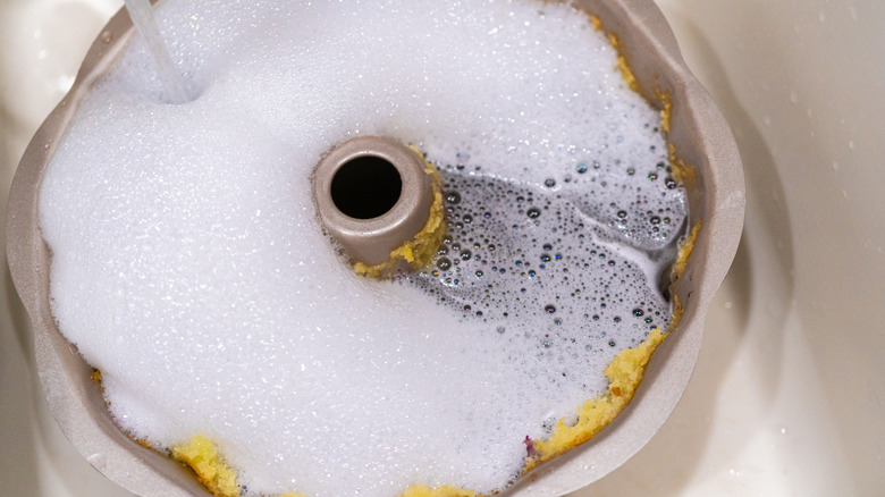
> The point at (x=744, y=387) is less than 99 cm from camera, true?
yep
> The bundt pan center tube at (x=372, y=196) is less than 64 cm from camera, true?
yep
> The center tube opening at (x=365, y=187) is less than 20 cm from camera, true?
nope
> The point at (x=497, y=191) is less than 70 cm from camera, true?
yep
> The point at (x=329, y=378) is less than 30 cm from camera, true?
nope
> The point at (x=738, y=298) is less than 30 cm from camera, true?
nope
